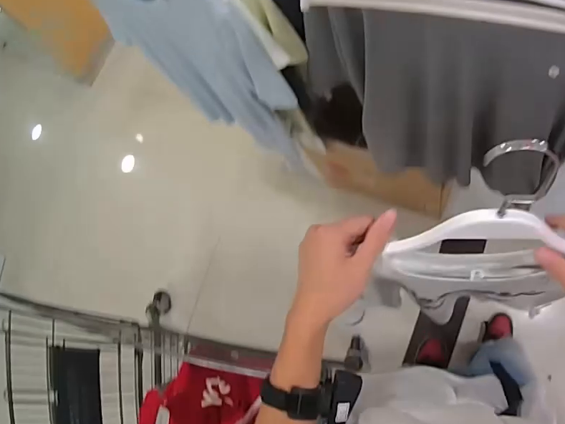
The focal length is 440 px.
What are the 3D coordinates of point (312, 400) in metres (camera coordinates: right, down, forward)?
(0.022, 0.194, 0.424)

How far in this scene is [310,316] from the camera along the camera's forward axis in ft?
1.374

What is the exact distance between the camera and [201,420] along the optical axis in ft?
3.349

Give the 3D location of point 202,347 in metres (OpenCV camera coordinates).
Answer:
(-0.218, 0.349, 1.093)

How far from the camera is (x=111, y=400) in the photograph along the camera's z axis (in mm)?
1045

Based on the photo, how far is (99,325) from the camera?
102.1 cm

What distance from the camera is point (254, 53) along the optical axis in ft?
1.714

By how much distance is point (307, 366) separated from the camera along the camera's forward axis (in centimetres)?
41.9

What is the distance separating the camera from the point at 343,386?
0.448m

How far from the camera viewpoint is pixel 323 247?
0.418 meters

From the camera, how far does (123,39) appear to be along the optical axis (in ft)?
2.400
